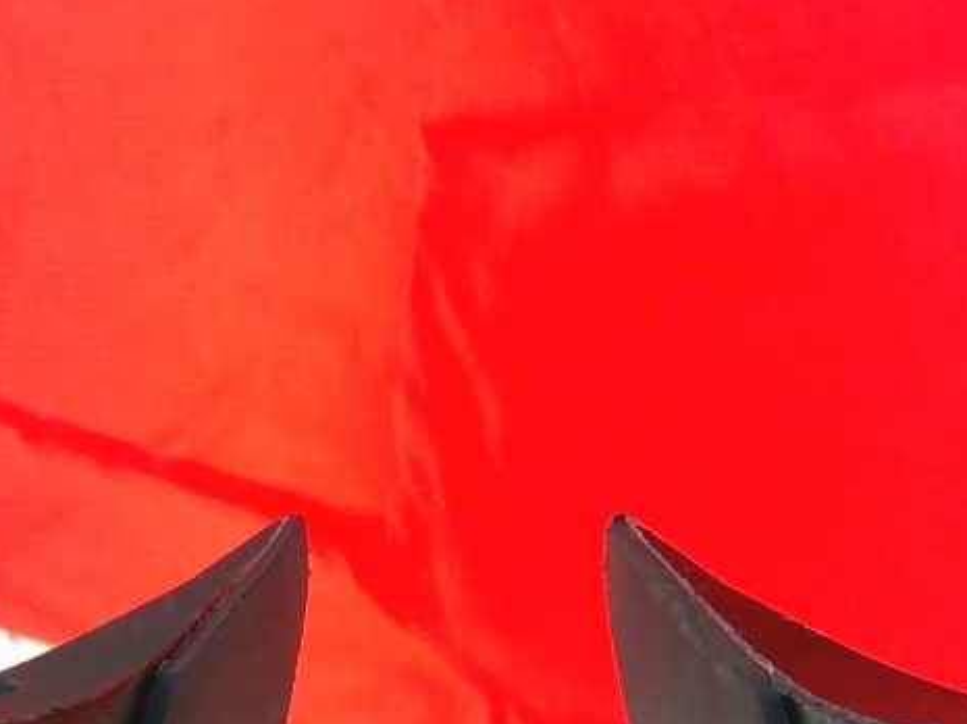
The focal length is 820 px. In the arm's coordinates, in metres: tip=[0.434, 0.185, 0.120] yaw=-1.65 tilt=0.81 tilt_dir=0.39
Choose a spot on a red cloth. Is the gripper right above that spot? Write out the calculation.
Red cloth: pixel (728, 261)
Spot straight below the gripper: (607, 447)
Gap right in the image: about 0.032 m
Gap up in the image: about 0.054 m
Image right, in the arm's axes = (cos(yaw), sin(yaw)) = (cos(-1.65), sin(-1.65)) = (-0.079, -0.997)
Image up, in the arm's axes = (-sin(yaw), cos(yaw)) = (0.997, -0.079)
Move = gap right * image right + gap up * image up = 0.032 * (-0.079, -0.997) + 0.054 * (0.997, -0.079) = (0.051, -0.036) m
Goal = tip + move = (0.434, 0.185) + (0.051, -0.036) = (0.485, 0.149) m
Length of the move = sqrt(0.051^2 + (-0.036)^2) = 0.062 m
Lined up (within 0.02 m)? 0.062 >= 0.02, so no
